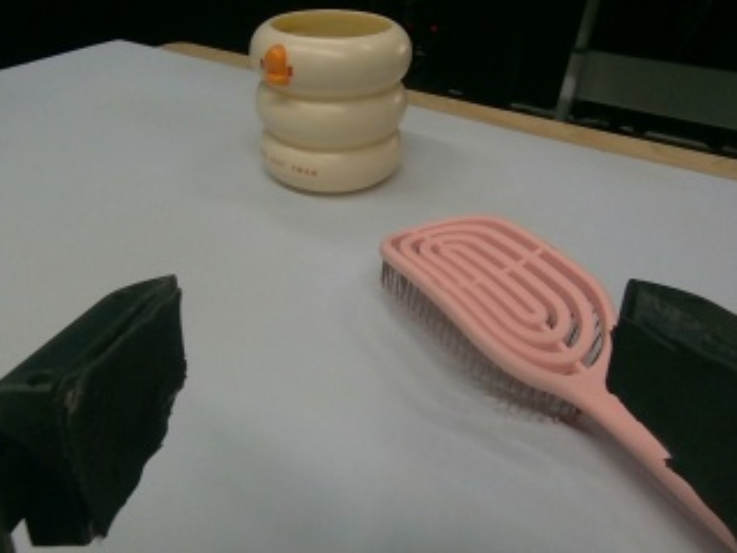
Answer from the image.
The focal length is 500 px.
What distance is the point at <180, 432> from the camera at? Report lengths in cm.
19.2 centimetres
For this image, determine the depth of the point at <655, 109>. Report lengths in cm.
154.6 centimetres
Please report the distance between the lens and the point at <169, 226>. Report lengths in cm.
30.1 centimetres
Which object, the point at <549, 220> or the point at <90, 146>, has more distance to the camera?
the point at <90, 146>
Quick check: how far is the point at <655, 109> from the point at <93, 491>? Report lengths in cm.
181.6 centimetres
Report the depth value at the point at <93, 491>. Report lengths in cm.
6.2 centimetres
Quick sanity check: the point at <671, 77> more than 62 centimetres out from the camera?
yes
